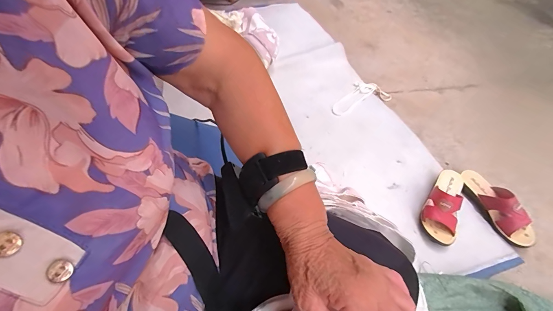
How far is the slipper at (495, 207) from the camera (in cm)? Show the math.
Edges: (473, 170), (528, 247)
Real size across the line of sight ≈ 25.1 cm
Apparent size = √((528 - 473)² + (247 - 170)²) = 95 px
Focal length ≈ 280 px
Distance from the camera = focal length · real size / apparent size = 280 · 25.1 / 95 = 74.0 cm
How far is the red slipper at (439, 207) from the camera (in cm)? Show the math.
Edges: (451, 169), (437, 242)
Real size across the line of sight ≈ 19.6 cm
Apparent size = √((451 - 437)² + (242 - 169)²) = 74 px
Distance from the camera = focal length · real size / apparent size = 280 · 19.6 / 74 = 74.2 cm
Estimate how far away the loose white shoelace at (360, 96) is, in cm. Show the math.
Edges: (332, 113), (390, 94)
Real size across the line of sight ≈ 23.3 cm
Apparent size = √((390 - 332)² + (113 - 94)²) = 61 px
Distance from the camera = focal length · real size / apparent size = 280 · 23.3 / 61 = 107.0 cm
